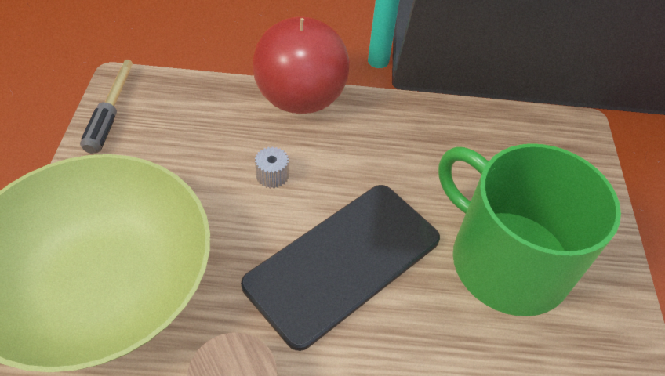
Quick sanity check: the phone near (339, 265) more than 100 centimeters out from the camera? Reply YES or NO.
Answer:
NO
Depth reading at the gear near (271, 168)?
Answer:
46.4 centimeters.
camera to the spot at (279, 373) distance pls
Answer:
The depth is 38.6 centimeters.
